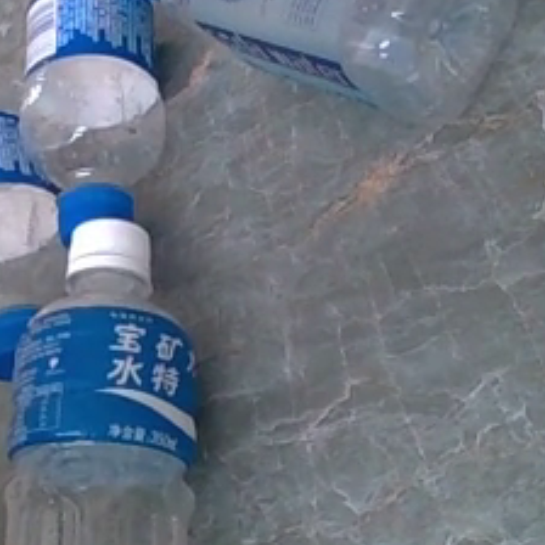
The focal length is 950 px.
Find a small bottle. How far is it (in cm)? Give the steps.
Position in the image: (93, 122)
Edge pixels: (27, 48), (152, 48)
Size in pixels = 152 - 27 = 125 px
Actual size ~ 5.2 cm
Distance = focal length * actual size / size in pixels = 950 * 5.2 / 125 = 39.5 cm
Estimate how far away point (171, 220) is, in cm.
39.2
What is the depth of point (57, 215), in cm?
39.8
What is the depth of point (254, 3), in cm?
32.6
